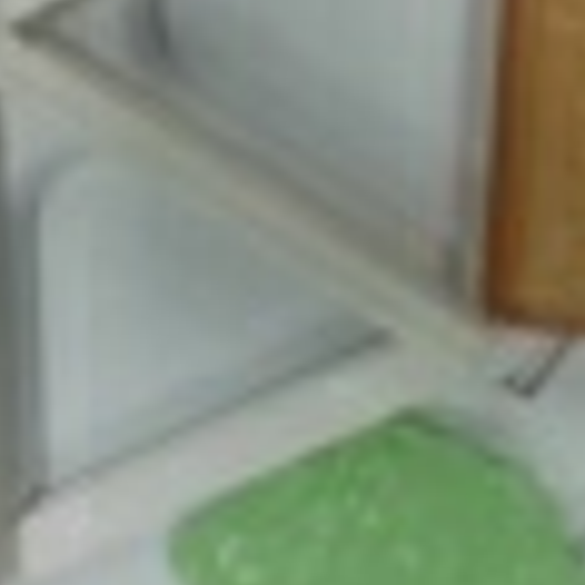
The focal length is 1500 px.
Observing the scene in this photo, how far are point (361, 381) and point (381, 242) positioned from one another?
0.077 feet

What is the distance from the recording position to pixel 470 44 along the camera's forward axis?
224 millimetres

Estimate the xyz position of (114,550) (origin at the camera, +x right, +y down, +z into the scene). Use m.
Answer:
(-0.030, 0.044, 0.258)

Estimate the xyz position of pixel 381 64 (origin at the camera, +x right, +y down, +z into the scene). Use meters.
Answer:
(0.013, -0.034, 0.226)

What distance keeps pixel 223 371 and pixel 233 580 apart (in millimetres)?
36

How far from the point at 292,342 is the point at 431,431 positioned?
1.06 inches

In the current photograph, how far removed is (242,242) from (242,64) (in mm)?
28

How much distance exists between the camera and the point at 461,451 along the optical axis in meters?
0.241

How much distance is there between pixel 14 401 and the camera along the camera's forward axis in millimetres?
243

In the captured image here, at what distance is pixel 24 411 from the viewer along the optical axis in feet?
0.808

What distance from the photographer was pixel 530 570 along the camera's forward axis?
0.241 meters

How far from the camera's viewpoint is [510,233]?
219mm

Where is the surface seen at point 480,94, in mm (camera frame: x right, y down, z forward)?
(28, -30, 227)

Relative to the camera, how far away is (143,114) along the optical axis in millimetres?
214

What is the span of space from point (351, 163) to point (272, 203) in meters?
0.021

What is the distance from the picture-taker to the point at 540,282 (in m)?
0.220

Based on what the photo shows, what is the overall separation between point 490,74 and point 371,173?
0.077 feet

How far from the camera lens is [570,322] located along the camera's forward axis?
0.221 meters
